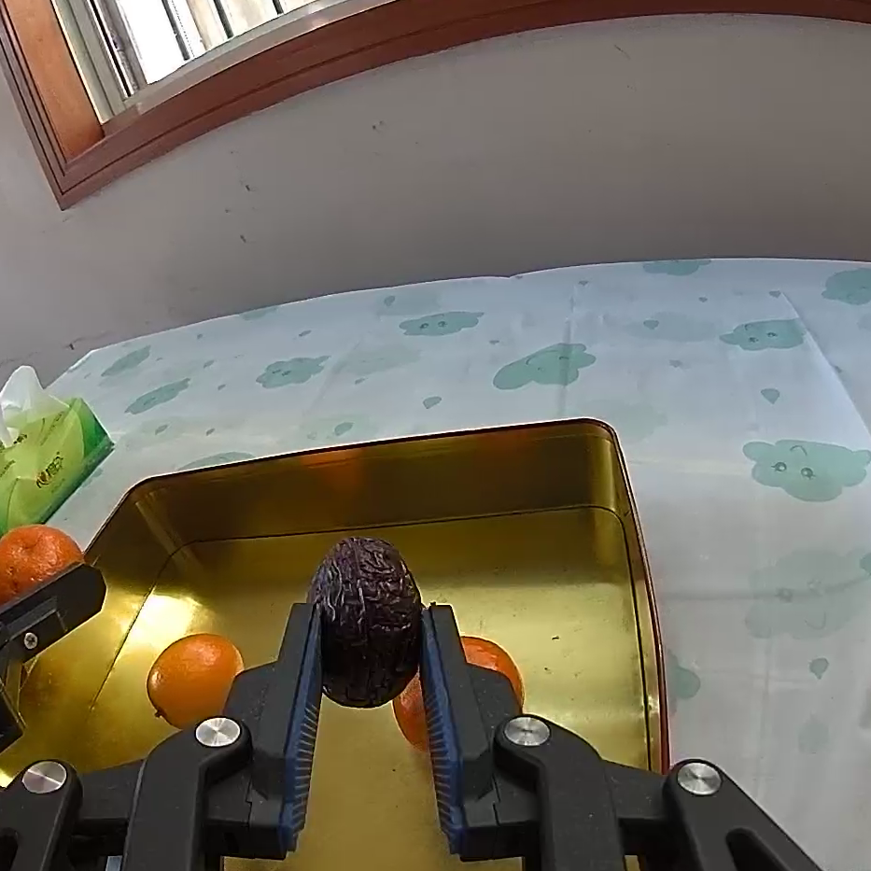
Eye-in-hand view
A person faces the camera. To push the dark wrinkled fruit at (367, 597) toward the round fruit at (30, 555), which way should they slide it, their left or right?
Right.
On which side should I place a label so it stays clear of the round fruit at (30, 555), left or right?
Right.
